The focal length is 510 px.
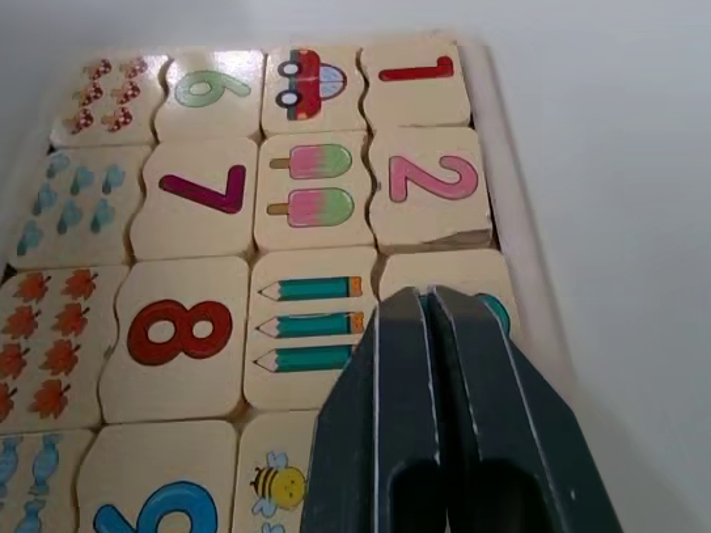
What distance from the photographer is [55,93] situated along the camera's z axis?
15.5 centimetres

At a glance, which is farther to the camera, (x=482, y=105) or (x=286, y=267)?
(x=482, y=105)

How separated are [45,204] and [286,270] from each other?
0.066m

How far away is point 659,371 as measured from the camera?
10.5 cm

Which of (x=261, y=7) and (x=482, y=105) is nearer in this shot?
(x=482, y=105)

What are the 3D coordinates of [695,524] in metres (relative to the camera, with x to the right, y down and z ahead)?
(0.062, 0.047, 0.090)

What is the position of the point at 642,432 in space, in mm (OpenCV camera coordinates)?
(57, 33, 99)

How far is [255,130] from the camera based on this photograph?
13.8 centimetres

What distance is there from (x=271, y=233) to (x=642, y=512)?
9.4 centimetres

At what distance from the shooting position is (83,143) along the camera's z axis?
14.0 cm

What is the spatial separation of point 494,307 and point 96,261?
0.090 metres

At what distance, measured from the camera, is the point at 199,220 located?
0.404 ft

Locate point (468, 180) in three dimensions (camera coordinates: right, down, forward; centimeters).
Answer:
(2.8, -2.1, 12.5)

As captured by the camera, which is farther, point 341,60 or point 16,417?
point 341,60

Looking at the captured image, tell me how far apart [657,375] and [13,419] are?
13.0 cm

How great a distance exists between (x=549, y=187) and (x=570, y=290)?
2.9 centimetres

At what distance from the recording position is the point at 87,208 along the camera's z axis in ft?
0.419

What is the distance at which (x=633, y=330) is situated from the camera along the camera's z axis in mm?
110

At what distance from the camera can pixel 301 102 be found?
14.3 centimetres

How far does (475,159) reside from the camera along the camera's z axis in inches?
5.06

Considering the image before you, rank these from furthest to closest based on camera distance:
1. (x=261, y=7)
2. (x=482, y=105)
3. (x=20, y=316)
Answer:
(x=261, y=7), (x=482, y=105), (x=20, y=316)

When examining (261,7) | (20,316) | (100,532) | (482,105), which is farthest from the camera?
(261,7)

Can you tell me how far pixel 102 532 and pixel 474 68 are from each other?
0.145 m
